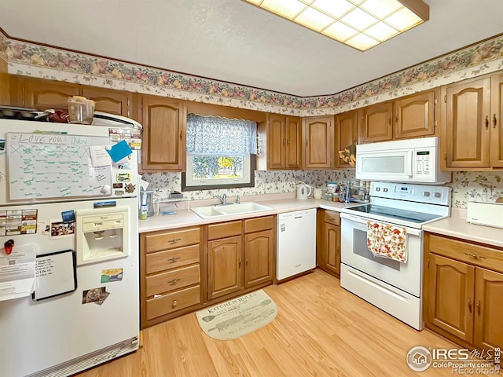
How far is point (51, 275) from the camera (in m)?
1.40
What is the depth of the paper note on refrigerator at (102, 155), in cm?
149.3
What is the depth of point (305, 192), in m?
3.34
